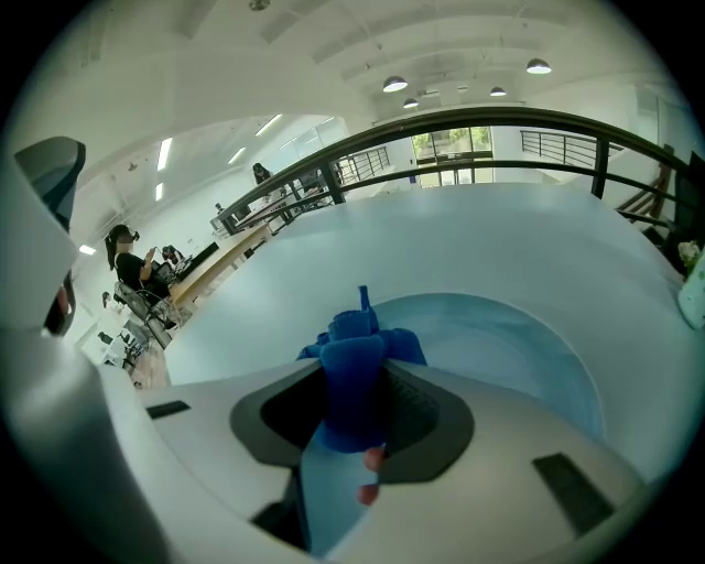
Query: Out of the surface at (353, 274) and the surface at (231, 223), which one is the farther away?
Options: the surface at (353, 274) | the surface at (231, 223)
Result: the surface at (231, 223)
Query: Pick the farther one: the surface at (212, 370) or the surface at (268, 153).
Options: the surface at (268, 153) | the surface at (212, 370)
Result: the surface at (268, 153)
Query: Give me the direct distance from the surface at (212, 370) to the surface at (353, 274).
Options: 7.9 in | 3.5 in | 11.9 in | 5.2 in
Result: 11.9 in
